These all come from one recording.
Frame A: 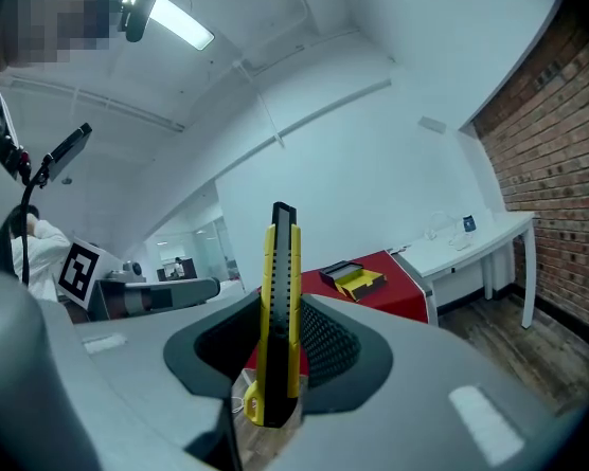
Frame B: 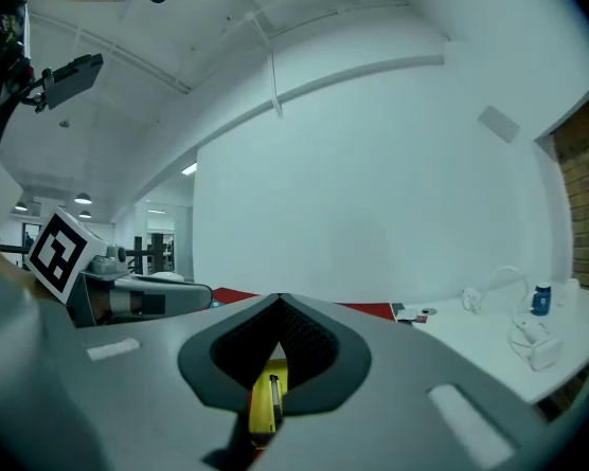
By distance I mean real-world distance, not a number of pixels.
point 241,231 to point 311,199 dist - 1.9 ft
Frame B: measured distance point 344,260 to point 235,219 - 2.7 ft
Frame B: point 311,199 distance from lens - 2.9 ft
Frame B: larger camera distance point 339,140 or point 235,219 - point 235,219
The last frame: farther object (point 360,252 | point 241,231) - point 241,231
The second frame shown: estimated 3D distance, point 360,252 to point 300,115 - 3.2 ft
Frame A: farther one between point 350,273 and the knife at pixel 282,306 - point 350,273
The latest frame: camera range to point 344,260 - 2.7 ft
